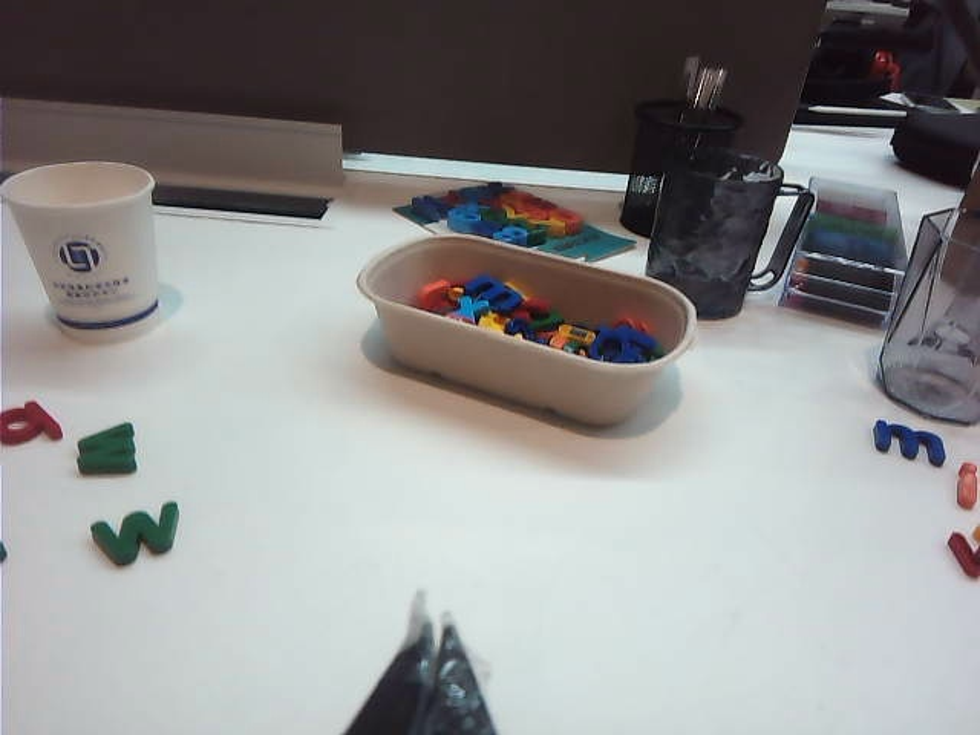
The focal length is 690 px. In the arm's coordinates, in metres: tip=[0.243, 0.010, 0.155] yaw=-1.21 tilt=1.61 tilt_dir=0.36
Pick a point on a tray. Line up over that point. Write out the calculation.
Tray: pixel (521, 360)
Where the gripper would land: below the picture
Gap right in the picture ≈ 0.021 m
Gap up in the picture ≈ 0.244 m
Picture right, in the arm's axes = (cos(yaw), sin(yaw)) = (cos(-1.21), sin(-1.21)) = (0.353, -0.936)
Picture up, in the arm's axes = (-sin(yaw), cos(yaw)) = (0.936, 0.353)
Move = gap right × picture right + gap up × picture up = 0.021 × (0.353, -0.936) + 0.244 × (0.936, 0.353) = (0.236, 0.066) m
Target = tip + move = (0.243, 0.010) + (0.236, 0.066) = (0.479, 0.076) m
Length of the move = √(0.236² + 0.066²) = 0.245 m
Lined up before the move (within 0.02 m)? 0.245 ≥ 0.02, so no
